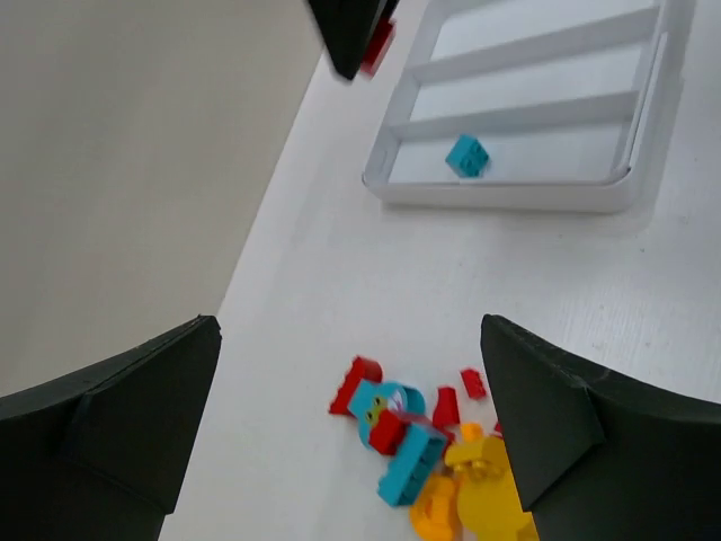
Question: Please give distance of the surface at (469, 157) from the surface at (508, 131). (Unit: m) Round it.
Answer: 0.06 meters

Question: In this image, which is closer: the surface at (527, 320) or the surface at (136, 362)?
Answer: the surface at (136, 362)

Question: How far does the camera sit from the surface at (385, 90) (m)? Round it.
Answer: 0.59 meters

